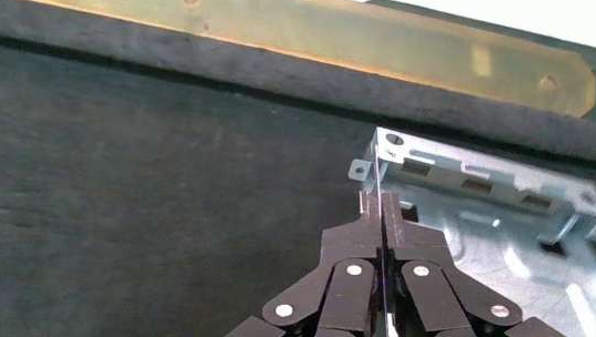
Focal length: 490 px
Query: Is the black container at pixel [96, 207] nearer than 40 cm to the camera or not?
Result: yes
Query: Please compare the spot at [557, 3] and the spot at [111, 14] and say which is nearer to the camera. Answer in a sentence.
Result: Between the spot at [557, 3] and the spot at [111, 14], the lens is nearest to the spot at [111, 14].
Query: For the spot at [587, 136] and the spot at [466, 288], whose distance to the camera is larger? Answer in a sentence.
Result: Between the spot at [466, 288] and the spot at [587, 136], the one that lies farther from the camera is the spot at [587, 136].
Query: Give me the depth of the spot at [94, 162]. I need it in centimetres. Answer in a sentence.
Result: The distance from the camera to the spot at [94, 162] comes out to 21.4 cm.
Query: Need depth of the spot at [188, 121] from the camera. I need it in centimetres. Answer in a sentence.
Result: The spot at [188, 121] lies at roughly 22.3 cm from the camera.
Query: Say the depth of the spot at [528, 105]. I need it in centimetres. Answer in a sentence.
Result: The camera sees the spot at [528, 105] at a depth of 24.2 cm.
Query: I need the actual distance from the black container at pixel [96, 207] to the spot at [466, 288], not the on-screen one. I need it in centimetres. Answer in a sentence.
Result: Taking depth into account, the black container at pixel [96, 207] and the spot at [466, 288] are 15.9 cm apart.
